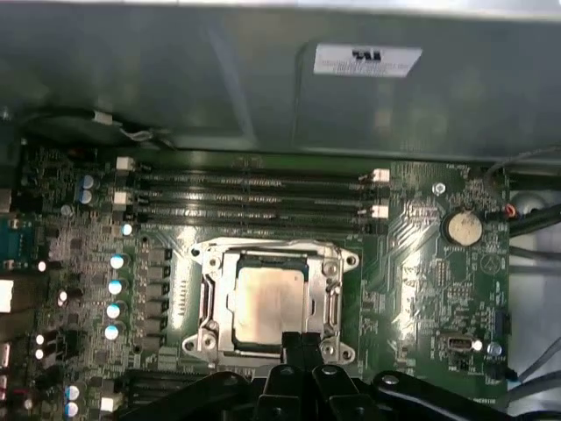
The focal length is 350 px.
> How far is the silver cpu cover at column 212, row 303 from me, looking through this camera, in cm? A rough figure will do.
20
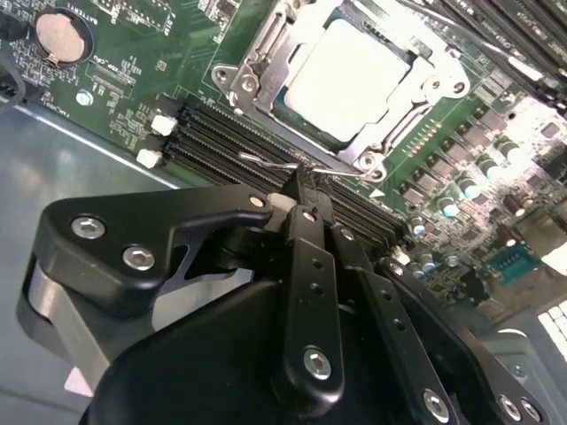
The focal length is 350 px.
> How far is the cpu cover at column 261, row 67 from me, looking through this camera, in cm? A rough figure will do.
15
